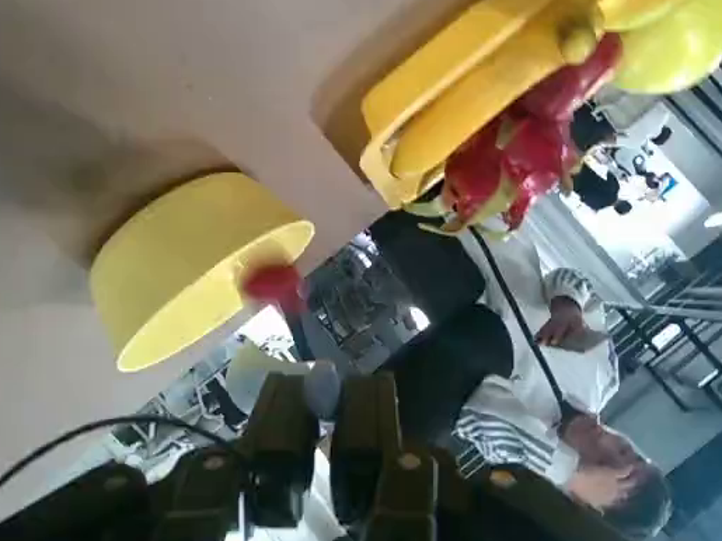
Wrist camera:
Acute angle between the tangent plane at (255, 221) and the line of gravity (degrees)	17
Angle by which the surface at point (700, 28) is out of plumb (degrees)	45
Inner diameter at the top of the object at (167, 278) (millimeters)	108
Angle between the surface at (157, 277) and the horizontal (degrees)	74
